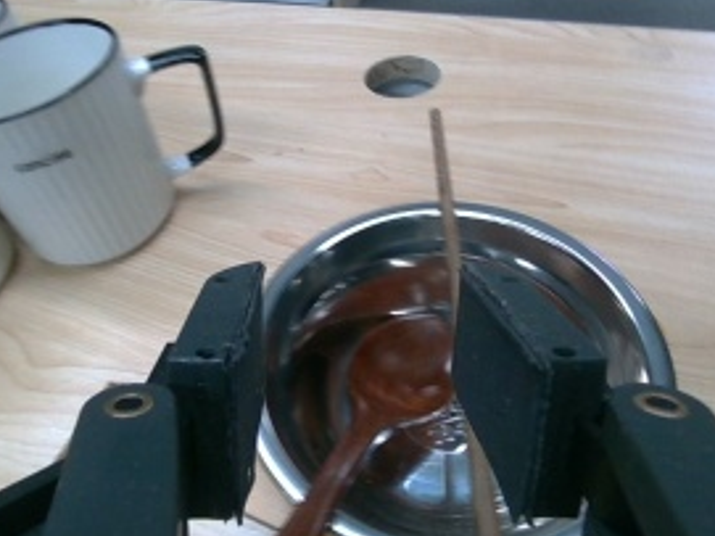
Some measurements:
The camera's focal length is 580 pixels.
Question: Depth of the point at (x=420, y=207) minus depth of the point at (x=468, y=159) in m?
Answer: -0.092

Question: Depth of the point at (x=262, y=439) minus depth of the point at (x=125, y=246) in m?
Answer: -0.114

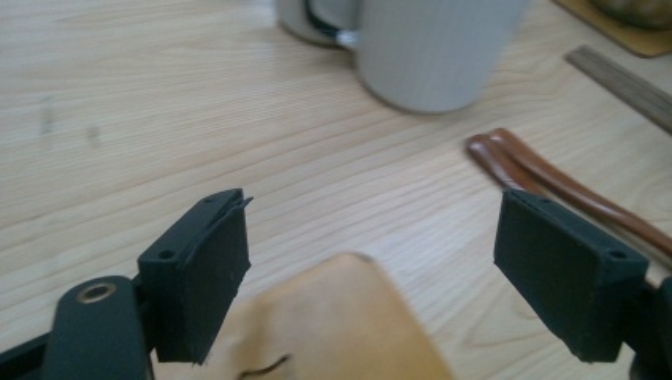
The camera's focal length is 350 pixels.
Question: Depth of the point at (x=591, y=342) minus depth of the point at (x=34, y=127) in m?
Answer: -0.118

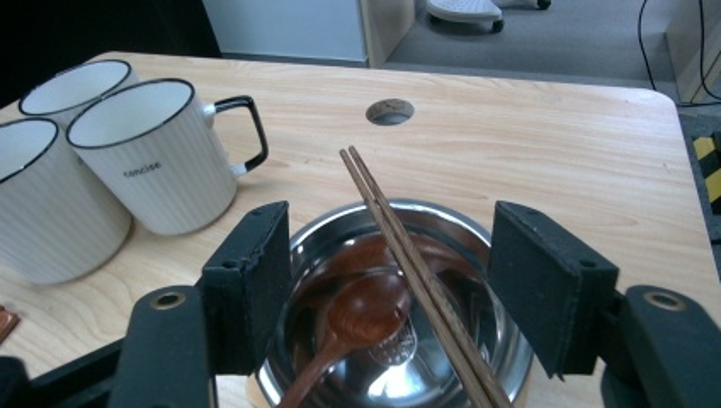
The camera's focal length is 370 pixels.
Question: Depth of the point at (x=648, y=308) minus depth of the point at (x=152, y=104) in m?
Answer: -0.232

